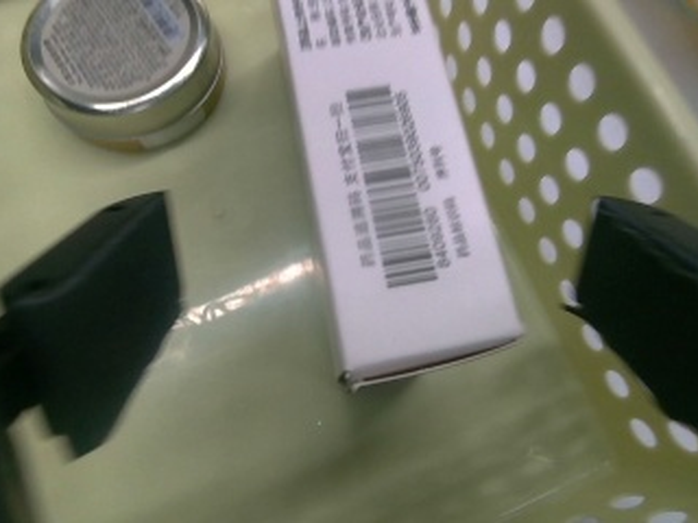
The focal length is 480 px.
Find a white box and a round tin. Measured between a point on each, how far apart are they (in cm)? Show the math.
White box: pixel (422, 299), depth ≈ 7.4 cm
Round tin: pixel (123, 57), depth ≈ 16.8 cm
Offset across the image ≈ 12.1 cm
Depth offset = 16.8 − 7.4 = 9.4 cm
Distance = √(offset across the image² + depth offset²) = √(12.1² + 9.4²) = 15.3 cm
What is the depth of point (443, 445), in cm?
15.5
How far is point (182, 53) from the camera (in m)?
0.17
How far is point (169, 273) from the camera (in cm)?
8.7
